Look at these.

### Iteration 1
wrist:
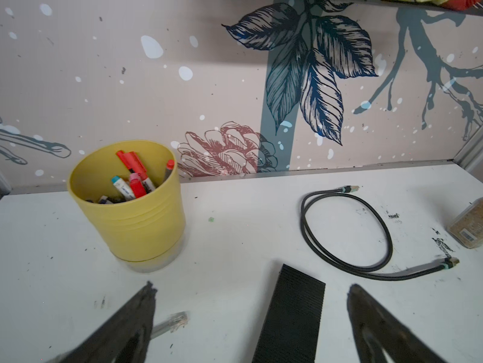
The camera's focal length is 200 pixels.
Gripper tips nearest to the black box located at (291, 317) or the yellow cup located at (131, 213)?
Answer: the yellow cup
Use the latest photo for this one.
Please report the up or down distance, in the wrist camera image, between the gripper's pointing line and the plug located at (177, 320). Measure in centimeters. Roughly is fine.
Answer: down: 19 cm

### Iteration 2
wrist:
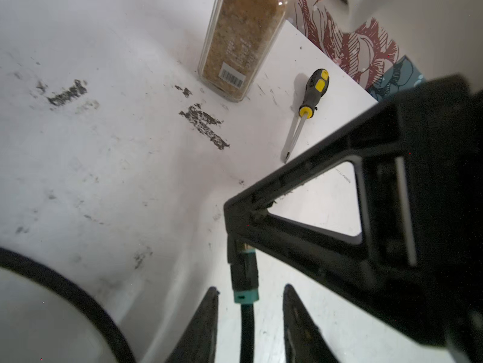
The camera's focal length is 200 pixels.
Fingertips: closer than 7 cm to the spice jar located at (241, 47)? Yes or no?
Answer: no
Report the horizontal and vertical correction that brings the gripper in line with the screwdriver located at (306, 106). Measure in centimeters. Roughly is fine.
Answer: right: 7 cm / up: 5 cm

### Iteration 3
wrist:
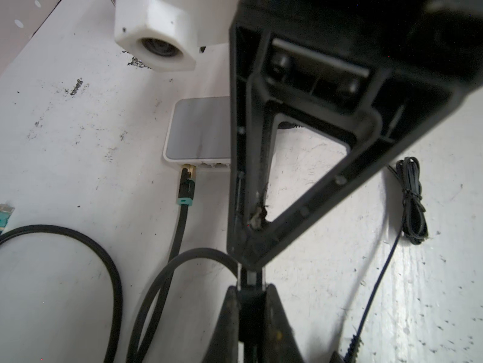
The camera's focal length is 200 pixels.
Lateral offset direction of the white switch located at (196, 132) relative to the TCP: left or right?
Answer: left
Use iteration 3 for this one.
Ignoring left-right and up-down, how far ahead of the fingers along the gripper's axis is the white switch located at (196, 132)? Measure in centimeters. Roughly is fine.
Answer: around 13 cm

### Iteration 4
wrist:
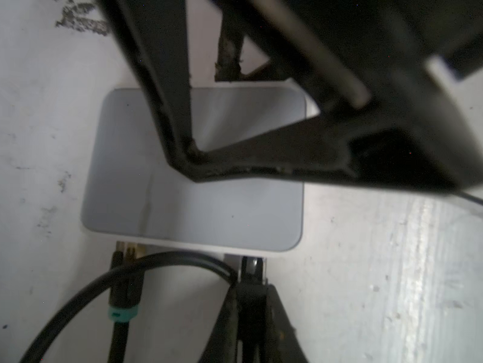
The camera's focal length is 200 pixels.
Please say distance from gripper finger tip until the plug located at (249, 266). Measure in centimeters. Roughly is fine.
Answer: around 2 cm

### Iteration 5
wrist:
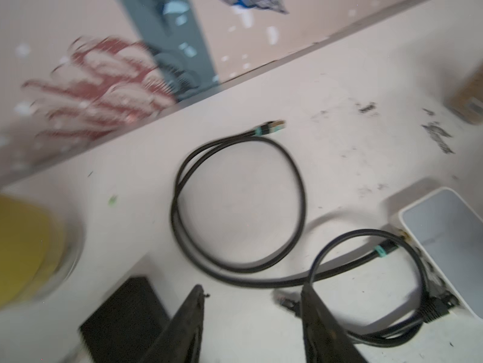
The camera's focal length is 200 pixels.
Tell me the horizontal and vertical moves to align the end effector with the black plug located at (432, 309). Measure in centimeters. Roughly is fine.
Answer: right: 17 cm / down: 10 cm

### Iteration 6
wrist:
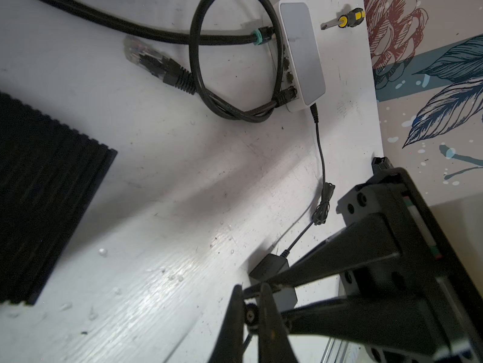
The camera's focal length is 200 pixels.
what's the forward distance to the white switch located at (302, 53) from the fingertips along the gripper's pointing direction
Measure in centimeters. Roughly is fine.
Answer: around 20 cm
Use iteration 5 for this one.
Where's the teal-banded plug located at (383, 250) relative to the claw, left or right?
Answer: right
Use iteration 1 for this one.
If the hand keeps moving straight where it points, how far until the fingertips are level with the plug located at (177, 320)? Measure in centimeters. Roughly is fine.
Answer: around 10 cm
